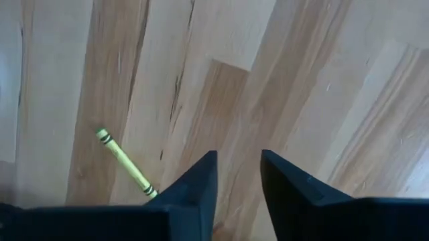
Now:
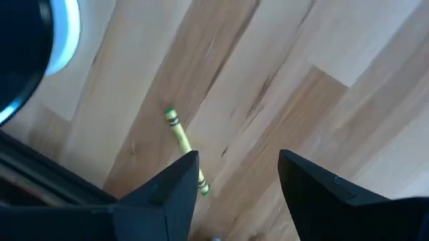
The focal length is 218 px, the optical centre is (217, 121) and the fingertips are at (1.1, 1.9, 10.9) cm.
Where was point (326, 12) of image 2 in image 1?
[208, 8]
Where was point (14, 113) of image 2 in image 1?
out of view
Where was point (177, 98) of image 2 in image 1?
[104, 115]
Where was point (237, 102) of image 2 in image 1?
[158, 105]
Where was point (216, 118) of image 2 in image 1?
[144, 125]
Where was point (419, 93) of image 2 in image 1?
[310, 62]
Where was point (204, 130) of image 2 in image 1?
[138, 139]
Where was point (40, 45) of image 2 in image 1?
out of view
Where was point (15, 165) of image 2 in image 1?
out of view
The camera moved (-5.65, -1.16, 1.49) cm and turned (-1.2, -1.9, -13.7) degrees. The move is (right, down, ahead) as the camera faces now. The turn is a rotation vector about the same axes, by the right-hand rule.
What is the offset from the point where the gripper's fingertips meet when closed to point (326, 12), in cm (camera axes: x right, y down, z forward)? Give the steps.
Match in image 1: (208, 8)
Lens distortion: small
Corrected for the turn = (208, 8) rotated by (1.2, 1.9, 13.7) degrees = (243, 4)
Parallax in x = 243 - 326 = -83 px
Pixels from centre = 243 - 217 = 26 px
Depth = (focal length * move right - pixels from centre * move ahead) / parallax = (218 * (-5.65) - 26 * 1.49) / (-83) = (-1231.7 - 38.74) / (-83) = -1270.44 / (-83) = 15.3 cm
Right of the camera ≈ 7.8 cm
Down from the camera ≈ -7.8 cm
Offset = (right, down, depth) - fingertips = (7.8, -7.8, 15.3) - (1.1, 1.9, 10.9) = (6.7, -9.7, 4.4) cm
Is that point where the fingertips would close? no
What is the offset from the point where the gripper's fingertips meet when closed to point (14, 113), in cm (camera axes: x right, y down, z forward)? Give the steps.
Match in image 1: out of view, so can't triangulate
Estimated depth ≈ 11.9 cm
Right of the camera ≈ -11.3 cm
Down from the camera ≈ -0.5 cm
Offset = (right, down, depth) - fingertips = (-11.3, -0.5, 11.9) - (1.1, 1.9, 10.9) = (-12.4, -2.4, 1.0) cm
Is that point where the fingertips would close? no
